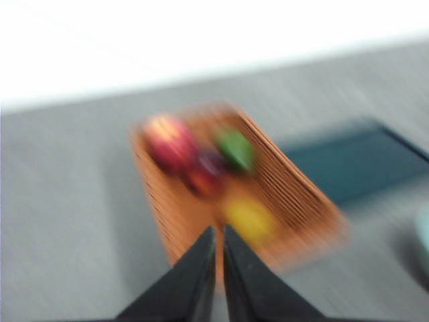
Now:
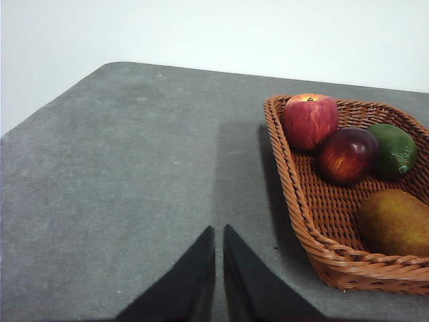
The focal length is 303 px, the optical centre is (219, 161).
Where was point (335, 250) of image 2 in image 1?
hidden
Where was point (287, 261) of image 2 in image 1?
hidden
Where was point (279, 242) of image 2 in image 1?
hidden
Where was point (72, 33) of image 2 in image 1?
out of view
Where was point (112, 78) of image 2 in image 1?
out of view
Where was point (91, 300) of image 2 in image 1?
out of view
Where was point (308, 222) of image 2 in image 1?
hidden
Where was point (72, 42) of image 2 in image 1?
out of view
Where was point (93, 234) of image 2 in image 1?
out of view
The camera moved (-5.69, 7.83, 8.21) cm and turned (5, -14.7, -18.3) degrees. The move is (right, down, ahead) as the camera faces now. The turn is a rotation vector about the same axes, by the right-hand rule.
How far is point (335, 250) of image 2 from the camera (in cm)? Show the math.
Same point in image 1: hidden, so can't triangulate
Depth ≈ 20.0 cm
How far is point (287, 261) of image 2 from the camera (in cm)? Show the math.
Same point in image 1: hidden, so can't triangulate
Depth ≈ 26.1 cm
